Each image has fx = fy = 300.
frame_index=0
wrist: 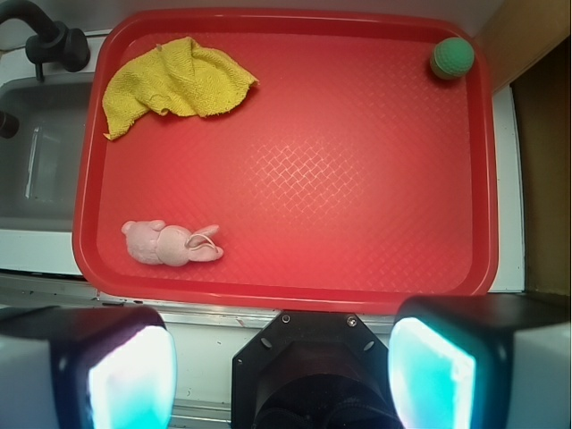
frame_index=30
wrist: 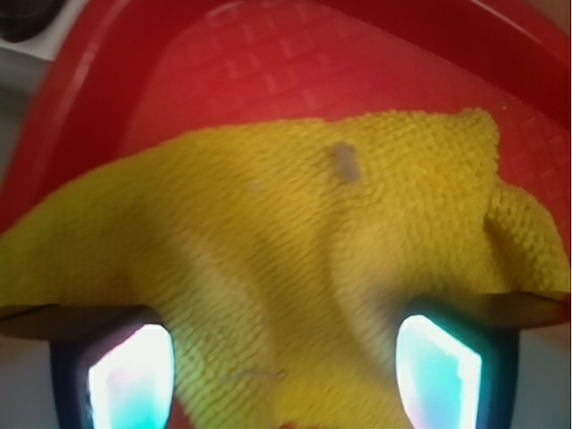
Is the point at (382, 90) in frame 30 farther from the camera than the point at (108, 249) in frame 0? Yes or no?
No.
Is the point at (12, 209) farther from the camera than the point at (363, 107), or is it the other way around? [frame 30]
The point at (363, 107).
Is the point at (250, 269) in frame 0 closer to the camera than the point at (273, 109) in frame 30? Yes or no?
No.
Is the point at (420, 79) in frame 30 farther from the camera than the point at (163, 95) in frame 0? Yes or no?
No.
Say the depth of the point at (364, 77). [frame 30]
4.0 in.
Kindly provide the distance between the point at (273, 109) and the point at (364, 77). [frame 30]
1.3 in.
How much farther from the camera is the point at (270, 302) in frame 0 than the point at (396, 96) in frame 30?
6.8 in.
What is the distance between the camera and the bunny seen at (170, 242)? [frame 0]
10.3 in.
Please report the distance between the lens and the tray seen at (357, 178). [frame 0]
11.5 in.
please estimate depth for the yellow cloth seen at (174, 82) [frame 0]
11.4 in.
